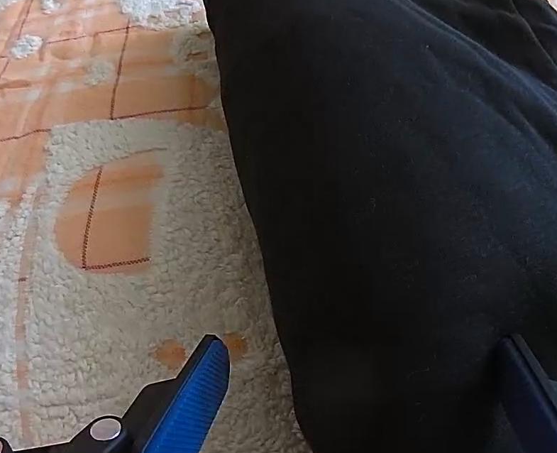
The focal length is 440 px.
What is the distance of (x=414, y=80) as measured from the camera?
0.13 meters

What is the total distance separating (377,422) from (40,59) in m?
0.25

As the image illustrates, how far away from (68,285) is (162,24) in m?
0.16

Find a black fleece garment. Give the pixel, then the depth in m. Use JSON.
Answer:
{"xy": [429, 178], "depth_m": 0.118}

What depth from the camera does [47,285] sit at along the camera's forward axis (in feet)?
0.50

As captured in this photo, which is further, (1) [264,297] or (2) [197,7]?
(2) [197,7]

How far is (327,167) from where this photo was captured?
0.12 m

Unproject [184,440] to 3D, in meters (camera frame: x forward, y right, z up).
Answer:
(0.086, -0.022, -0.046)

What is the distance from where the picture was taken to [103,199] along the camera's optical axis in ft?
0.57

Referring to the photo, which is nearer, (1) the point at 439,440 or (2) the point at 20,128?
(1) the point at 439,440

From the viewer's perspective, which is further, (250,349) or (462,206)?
(250,349)

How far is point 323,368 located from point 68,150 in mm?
149

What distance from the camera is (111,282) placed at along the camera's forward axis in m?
0.16

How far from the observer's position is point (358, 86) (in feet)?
0.43

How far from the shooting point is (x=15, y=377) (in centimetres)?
13.5

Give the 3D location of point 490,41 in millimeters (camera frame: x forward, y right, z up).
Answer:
(174, 95, 88)

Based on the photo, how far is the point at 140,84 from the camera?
20.6 cm

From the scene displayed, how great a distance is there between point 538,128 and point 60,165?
0.20 metres
